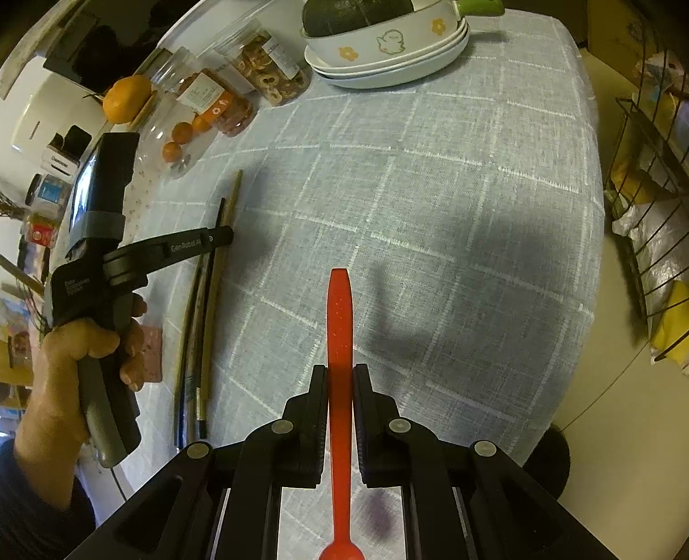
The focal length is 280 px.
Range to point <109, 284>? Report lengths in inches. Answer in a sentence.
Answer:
Point <109, 284> sits about 4.2 inches away.
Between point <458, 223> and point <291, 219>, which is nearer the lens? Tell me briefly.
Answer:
Looks like point <458, 223>.
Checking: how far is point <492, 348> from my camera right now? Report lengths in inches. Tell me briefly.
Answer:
Around 5.2 inches.
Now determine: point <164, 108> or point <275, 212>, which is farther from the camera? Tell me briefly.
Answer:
Point <164, 108>, by depth.
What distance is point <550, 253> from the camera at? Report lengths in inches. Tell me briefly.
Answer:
5.0 inches, roughly.
